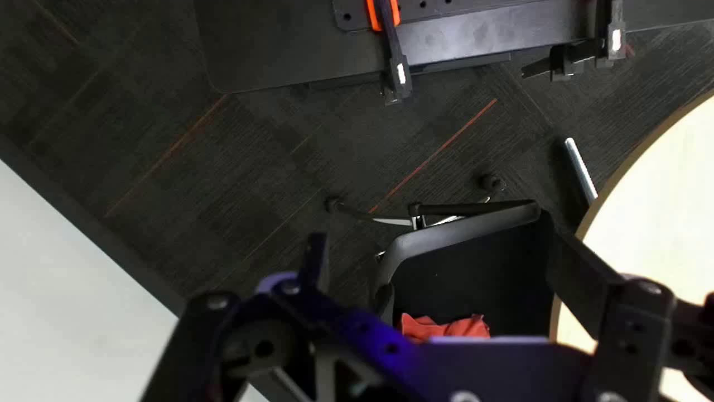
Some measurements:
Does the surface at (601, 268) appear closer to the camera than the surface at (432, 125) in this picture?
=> yes
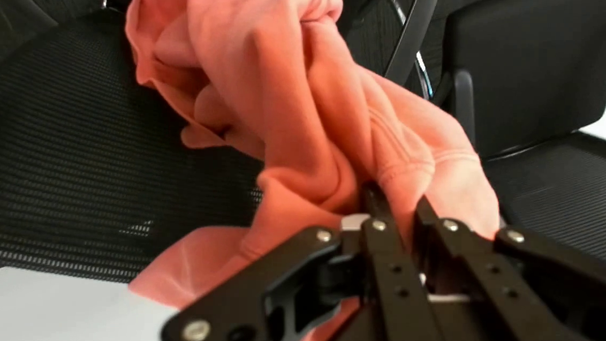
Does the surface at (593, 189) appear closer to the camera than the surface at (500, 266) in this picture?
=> no
